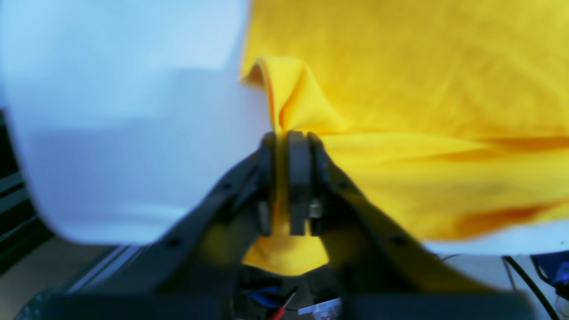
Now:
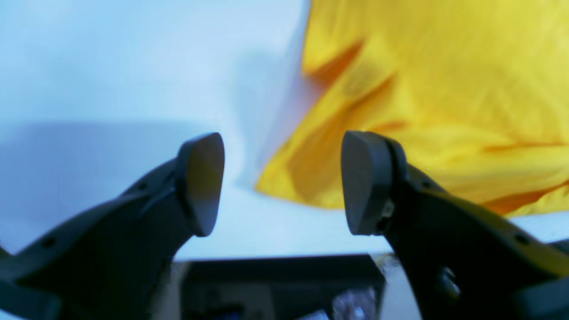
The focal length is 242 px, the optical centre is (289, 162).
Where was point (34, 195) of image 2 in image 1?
[79, 192]
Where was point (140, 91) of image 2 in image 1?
[127, 111]
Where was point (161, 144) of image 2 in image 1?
[150, 153]
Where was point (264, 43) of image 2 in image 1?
[210, 59]
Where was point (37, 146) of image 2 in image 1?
[73, 157]
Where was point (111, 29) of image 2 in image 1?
[99, 63]
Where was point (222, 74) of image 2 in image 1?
[182, 91]
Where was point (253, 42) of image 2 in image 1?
[201, 59]
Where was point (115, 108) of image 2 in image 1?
[114, 126]
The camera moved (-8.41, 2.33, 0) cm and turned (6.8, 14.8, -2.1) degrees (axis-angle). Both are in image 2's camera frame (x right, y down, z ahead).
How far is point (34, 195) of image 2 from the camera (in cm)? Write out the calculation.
In image 1: (79, 192)
Lens distortion: small
With the camera's turn undone = (79, 192) rotated by (-6.8, -14.8, 2.1) degrees = (-77, 226)
Parallax in x = -77 - 34 = -111 px
Pixels from centre = -77 - 289 = -366 px
Depth = (focal length * move right - pixels from centre * move ahead) / parallax = (242 * (-8.41) - (-366) * 0) / (-111) = (-2035.22 - 0) / (-111) = -2035.22 / (-111) = 18.3 cm
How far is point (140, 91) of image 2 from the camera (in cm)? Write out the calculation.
In image 1: (127, 111)
Lens distortion: small
With the camera's turn undone = (127, 111) rotated by (-6.8, -14.8, 2.1) degrees = (22, 123)
Parallax in x = 22 - 140 = -118 px
Pixels from centre = 22 - 289 = -267 px
Depth = (focal length * move right - pixels from centre * move ahead) / parallax = (242 * (-8.41) - (-267) * 0) / (-118) = (-2035.22 - 0) / (-118) = -2035.22 / (-118) = 17.2 cm
